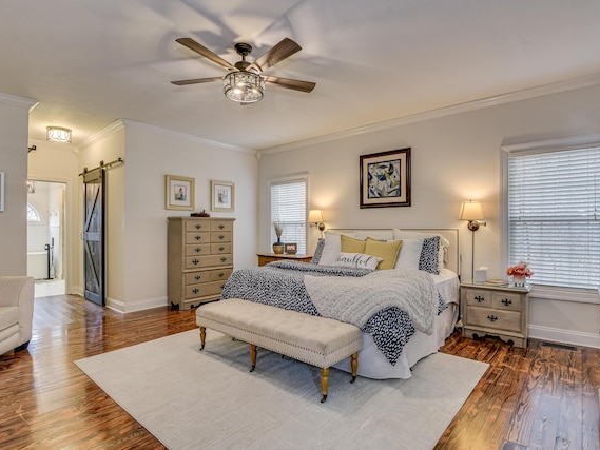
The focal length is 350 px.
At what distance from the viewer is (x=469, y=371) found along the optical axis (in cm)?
287

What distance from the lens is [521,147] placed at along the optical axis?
3778 millimetres

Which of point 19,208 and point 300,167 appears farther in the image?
point 300,167

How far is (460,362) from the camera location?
3.07m

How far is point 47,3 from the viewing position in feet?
7.63

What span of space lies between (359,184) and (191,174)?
8.93ft

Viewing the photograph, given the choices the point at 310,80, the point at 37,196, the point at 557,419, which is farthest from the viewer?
the point at 37,196

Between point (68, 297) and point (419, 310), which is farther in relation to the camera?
point (68, 297)

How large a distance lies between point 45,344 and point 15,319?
500 mm

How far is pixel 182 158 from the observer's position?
5591 millimetres

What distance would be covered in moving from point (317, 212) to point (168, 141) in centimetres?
258

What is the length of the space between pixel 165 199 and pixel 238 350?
9.69 feet

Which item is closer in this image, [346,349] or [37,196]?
[346,349]

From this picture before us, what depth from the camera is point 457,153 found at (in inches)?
170

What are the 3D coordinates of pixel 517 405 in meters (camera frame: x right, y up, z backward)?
(1.49, -1.23, -2.34)

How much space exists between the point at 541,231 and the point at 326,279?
253 centimetres

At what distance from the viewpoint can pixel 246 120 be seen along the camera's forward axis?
487 cm

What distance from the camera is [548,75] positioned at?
3364 mm

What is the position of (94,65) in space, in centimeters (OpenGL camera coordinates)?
(-189, 146, -322)

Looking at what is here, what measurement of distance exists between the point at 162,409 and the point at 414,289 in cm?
211

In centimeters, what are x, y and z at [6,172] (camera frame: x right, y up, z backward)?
(-335, 60, -403)

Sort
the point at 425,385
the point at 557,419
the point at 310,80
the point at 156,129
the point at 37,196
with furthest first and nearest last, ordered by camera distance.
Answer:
the point at 37,196, the point at 156,129, the point at 310,80, the point at 425,385, the point at 557,419

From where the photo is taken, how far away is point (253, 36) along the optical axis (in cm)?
273
